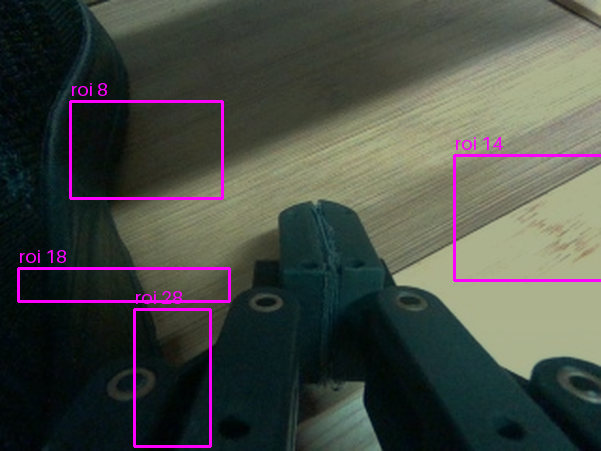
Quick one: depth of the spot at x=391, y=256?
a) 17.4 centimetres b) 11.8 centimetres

b

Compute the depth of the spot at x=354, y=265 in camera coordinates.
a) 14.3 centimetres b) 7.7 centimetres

b

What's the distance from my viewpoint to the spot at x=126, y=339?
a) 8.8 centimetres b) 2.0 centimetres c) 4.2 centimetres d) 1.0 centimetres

a

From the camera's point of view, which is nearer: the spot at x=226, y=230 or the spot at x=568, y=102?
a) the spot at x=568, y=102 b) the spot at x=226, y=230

b

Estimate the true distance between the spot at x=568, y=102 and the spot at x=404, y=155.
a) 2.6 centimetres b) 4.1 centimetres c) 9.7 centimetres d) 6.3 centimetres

d

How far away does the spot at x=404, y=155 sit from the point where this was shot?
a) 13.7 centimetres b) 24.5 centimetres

a

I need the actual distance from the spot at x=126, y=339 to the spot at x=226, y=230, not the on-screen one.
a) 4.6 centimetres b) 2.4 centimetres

a

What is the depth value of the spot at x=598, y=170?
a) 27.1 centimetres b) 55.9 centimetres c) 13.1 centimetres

c

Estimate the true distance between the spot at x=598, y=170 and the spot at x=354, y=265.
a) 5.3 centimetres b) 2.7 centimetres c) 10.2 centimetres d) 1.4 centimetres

c

